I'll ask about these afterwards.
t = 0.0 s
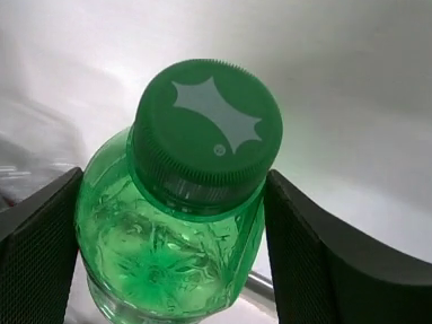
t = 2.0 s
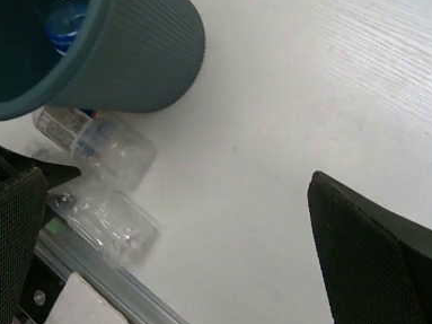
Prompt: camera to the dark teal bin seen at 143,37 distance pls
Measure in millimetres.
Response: Roughly 377 mm

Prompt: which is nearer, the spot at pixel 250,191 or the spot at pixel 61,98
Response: The spot at pixel 61,98

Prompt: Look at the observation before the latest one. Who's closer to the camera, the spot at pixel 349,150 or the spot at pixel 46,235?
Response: The spot at pixel 46,235

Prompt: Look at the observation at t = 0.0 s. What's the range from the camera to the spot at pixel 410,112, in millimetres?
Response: Roughly 180 mm

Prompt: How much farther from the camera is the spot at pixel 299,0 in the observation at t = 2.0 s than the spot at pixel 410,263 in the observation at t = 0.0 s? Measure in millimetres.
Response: 409 mm

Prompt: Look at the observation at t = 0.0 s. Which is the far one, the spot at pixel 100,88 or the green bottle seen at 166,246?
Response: The spot at pixel 100,88

